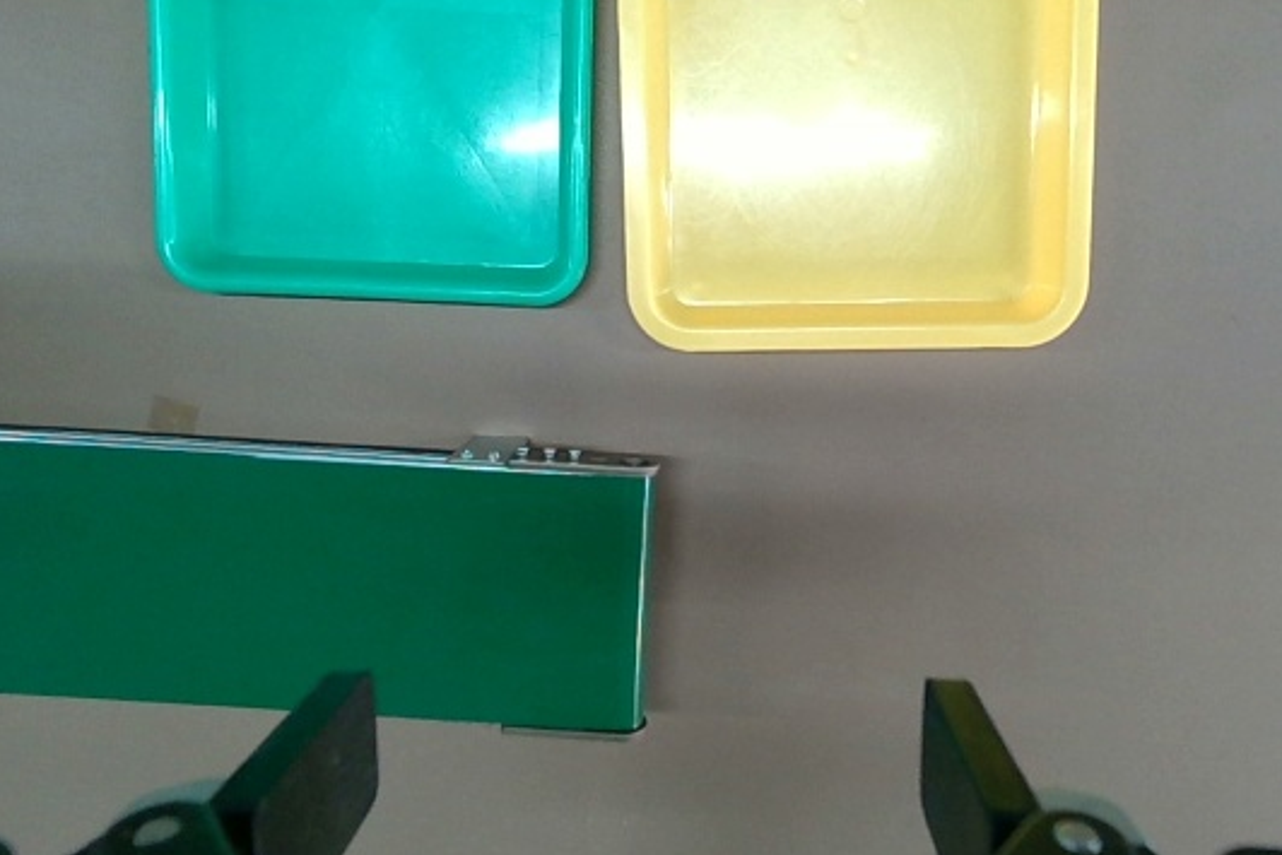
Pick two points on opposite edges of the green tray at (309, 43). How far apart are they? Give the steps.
Real size ≈ 25.3 cm
Opposite edges: (153, 43), (591, 43)
Apparent size = 591 − 153 = 438 px
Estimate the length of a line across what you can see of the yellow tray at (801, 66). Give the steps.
Real size ≈ 26.2 cm
Opposite edges: (622, 66), (1092, 66)
Apparent size = 1092 − 622 = 470 px
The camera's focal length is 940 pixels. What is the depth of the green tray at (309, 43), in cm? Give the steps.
Depth = focal length × real size ÷ apparent size = 940 × 25.3 ÷ 438 = 54.3 cm
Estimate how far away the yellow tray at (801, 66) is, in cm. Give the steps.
Depth = focal length × real size ÷ apparent size = 940 × 26.2 ÷ 470 = 52.4 cm
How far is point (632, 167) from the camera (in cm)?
53.2
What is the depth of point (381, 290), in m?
0.545
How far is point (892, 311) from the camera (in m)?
0.556
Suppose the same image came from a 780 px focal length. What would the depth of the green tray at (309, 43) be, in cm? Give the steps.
Depth = focal length × real size ÷ apparent size = 780 × 25.3 ÷ 438 = 45.1 cm
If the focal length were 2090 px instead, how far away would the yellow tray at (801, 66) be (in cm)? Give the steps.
Depth = focal length × real size ÷ apparent size = 2090 × 26.2 ÷ 470 = 116.5 cm
